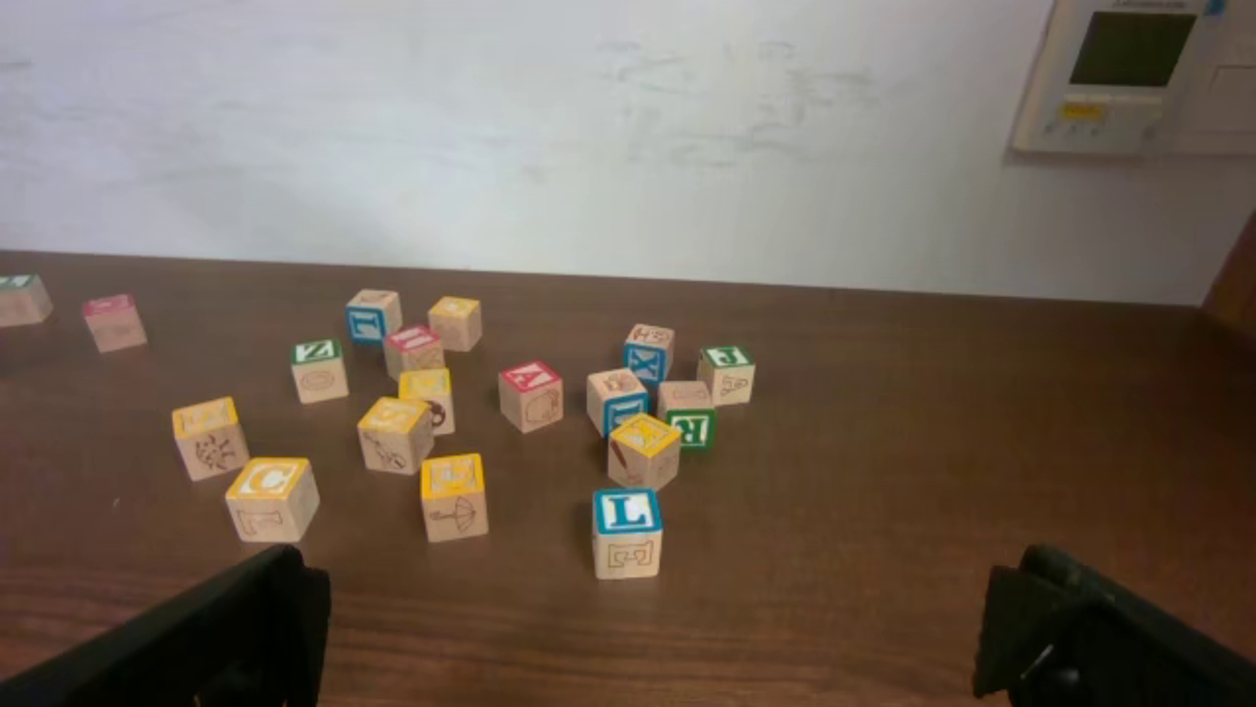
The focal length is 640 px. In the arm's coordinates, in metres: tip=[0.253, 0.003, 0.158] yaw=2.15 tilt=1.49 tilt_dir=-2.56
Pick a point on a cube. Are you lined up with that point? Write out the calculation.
Cube: at (625, 507)
Where the gripper would land if it went straight down: below the picture
Offset right in the picture ≈ 0.004 m
Offset up in the picture ≈ 0.168 m
Picture right, in the arm's axes = (cos(yaw), sin(yaw)) = (cos(2.15), sin(2.15)) = (-0.547, 0.837)
Picture up, in the arm's axes = (-sin(yaw), cos(yaw)) = (-0.837, -0.547)
Move = offset right × picture right + offset up × picture up = 0.004 × (-0.547, 0.837) + 0.168 × (-0.837, -0.547) = (-0.143, -0.089) m
New position = tip + move = (0.253, 0.003) + (-0.143, -0.089) = (0.110, -0.086) m
Distance to move = √((-0.143)² + (-0.089)²) = 0.168 m
Lined up (within 0.02 m)? 0.168 ≥ 0.02, so no
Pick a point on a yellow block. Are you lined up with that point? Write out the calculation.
Yellow block: at (452, 478)
Where the gripper would land if it went straight down: below the picture
Offset right in the picture ≈ -0.084 m
Offset up in the picture ≈ 0.185 m
Picture right, in the arm's axes = (cos(yaw), sin(yaw)) = (cos(2.15), sin(2.15)) = (-0.547, 0.837)
Picture up, in the arm's axes = (-sin(yaw), cos(yaw)) = (-0.837, -0.547)
Move = offset right × picture right + offset up × picture up = -0.084 × (-0.547, 0.837) + 0.185 × (-0.837, -0.547) = (-0.109, -0.172) m
New position = tip + move = (0.253, 0.003) + (-0.109, -0.172) = (0.144, -0.169) m
Distance to move = √((-0.109)² + (-0.172)²) = 0.204 m
Lined up (within 0.02 m)? 0.204 ≥ 0.02, so no
